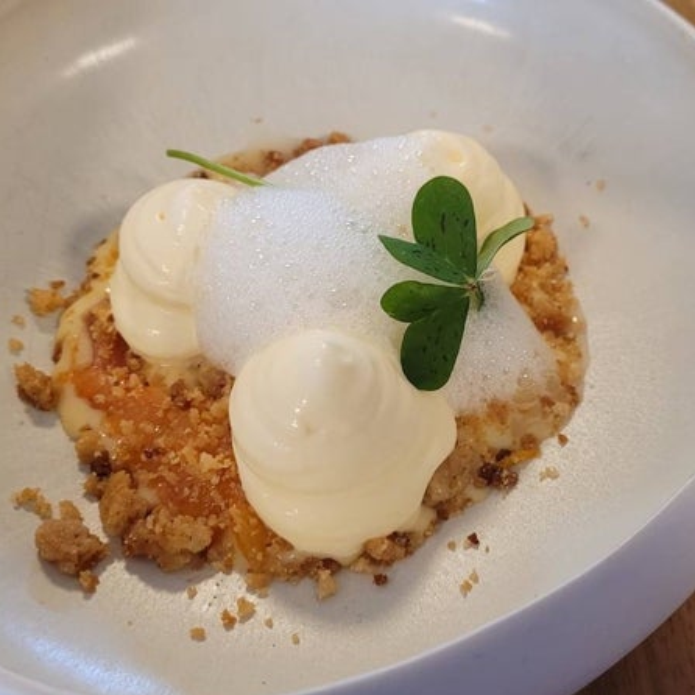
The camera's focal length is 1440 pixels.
Estimate depth: the green herb sprig at pixel column 448, row 267. Reply in plain English.
=> Estimated at 0.25 meters.
